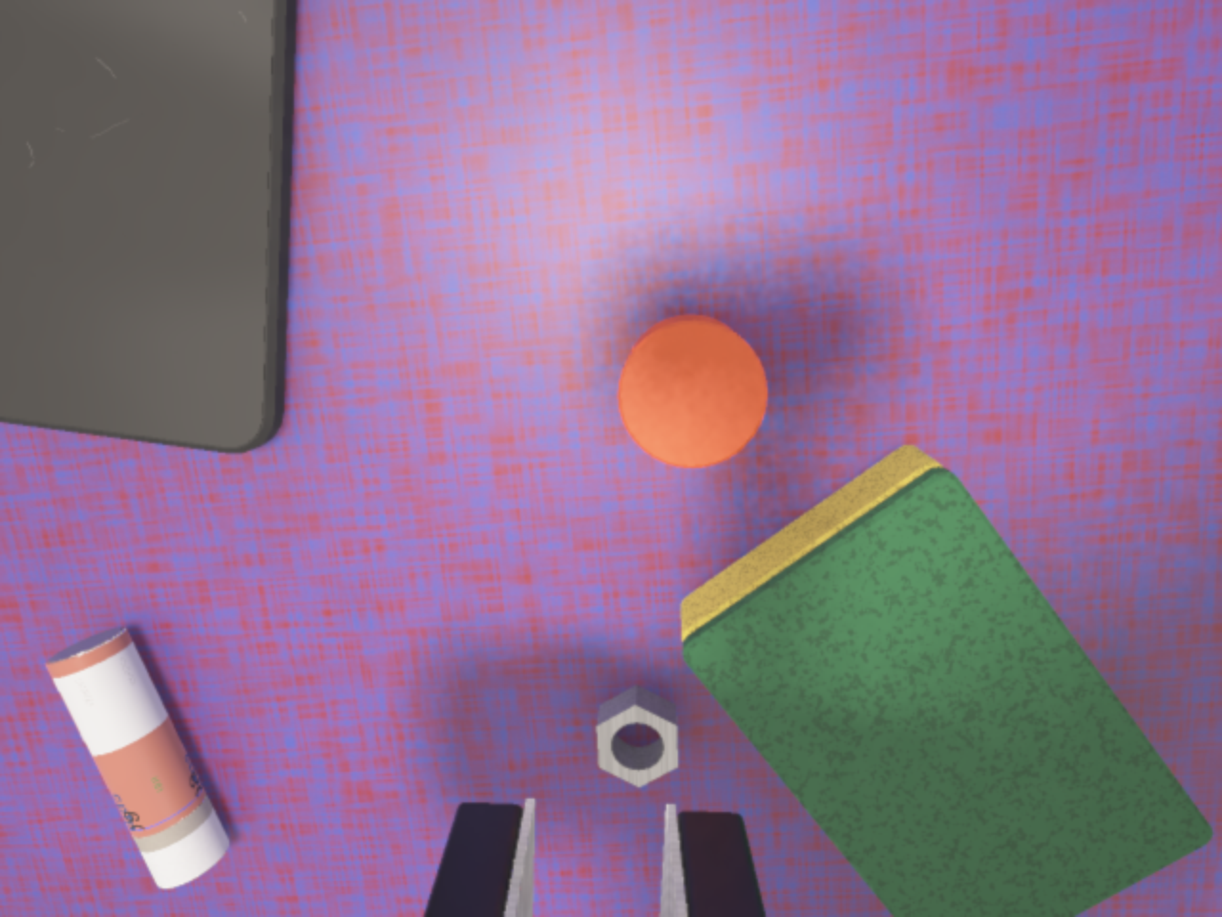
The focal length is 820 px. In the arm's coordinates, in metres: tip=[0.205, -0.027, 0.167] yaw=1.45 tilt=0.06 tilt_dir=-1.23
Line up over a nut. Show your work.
Nut: pixel (631, 755)
Spot straight below the gripper: (624, 632)
Error right in the picture ≈ 0.003 m
Error up in the picture ≈ -0.031 m
Picture right, in the arm's axes = (cos(yaw), sin(yaw)) = (cos(1.45), sin(1.45)) = (0.121, 0.993)
Picture up, in the arm's axes = (-sin(yaw), cos(yaw)) = (-0.993, 0.121)
Move = error right · picture right + error up · picture up = 0.003 · (0.121, 0.993) + (-0.031) · (-0.993, 0.121) = (0.031, -0.001) m
Goal = tip + move = (0.205, -0.027) + (0.031, -0.001) = (0.236, -0.028) m
Distance to move = √(0.031² + (-0.001)²) = 0.031 m
Lined up before the move (within 0.02 m)? 0.031 ≥ 0.02, so no
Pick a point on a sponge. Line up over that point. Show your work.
Sponge: pixel (934, 705)
Spot straight below the gripper: (624, 632)
Error right in the picture ≈ 0.066 m
Error up in the picture ≈ 0.001 m
Picture right, in the arm's axes = (cos(yaw), sin(yaw)) = (cos(1.45), sin(1.45)) = (0.121, 0.993)
Picture up, in the arm's axes = (-sin(yaw), cos(yaw)) = (-0.993, 0.121)
Move = error right · picture right + error up · picture up = 0.066 · (0.121, 0.993) + 0.001 · (-0.993, 0.121) = (0.007, 0.066) m
Goal = tip + move = (0.205, -0.027) + (0.007, 0.066) = (0.212, 0.039) m
Distance to move = √(0.007² + 0.066²) = 0.066 m
Lined up before the move (within 0.02 m)? 0.066 ≥ 0.02, so no
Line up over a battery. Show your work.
Battery: pixel (140, 755)
Spot straight below the gripper: (624, 632)
Error right in the picture ≈ -0.118 m
Error up in the picture ≈ -0.033 m
Picture right, in the arm's axes = (cos(yaw), sin(yaw)) = (cos(1.45), sin(1.45)) = (0.121, 0.993)
Picture up, in the arm's axes = (-sin(yaw), cos(yaw)) = (-0.993, 0.121)
Move = error right · picture right + error up · picture up = -0.118 · (0.121, 0.993) + (-0.033) · (-0.993, 0.121) = (0.018, -0.121) m
Goal = tip + move = (0.205, -0.027) + (0.018, -0.121) = (0.223, -0.148) m
Distance to move = √(0.018² + (-0.121)²) = 0.122 m
Lined up before the move (within 0.02 m)? 0.122 ≥ 0.02, so no
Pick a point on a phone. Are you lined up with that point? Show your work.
Phone: pixel (146, 218)
Spot straight below the gripper: (624, 632)
Error right in the picture ≈ -0.109 m
Error up in the picture ≈ 0.095 m
Picture right, in the arm's axes = (cos(yaw), sin(yaw)) = (cos(1.45), sin(1.45)) = (0.121, 0.993)
Picture up, in the arm's axes = (-sin(yaw), cos(yaw)) = (-0.993, 0.121)
Move = error right · picture right + error up · picture up = -0.109 · (0.121, 0.993) + 0.095 · (-0.993, 0.121) = (-0.108, -0.097) m
Goal = tip + move = (0.205, -0.027) + (-0.108, -0.097) = (0.097, -0.124) m
Distance to move = √((-0.108)² + (-0.097)²) = 0.145 m
Lined up (within 0.02 m)? 0.145 ≥ 0.02, so no
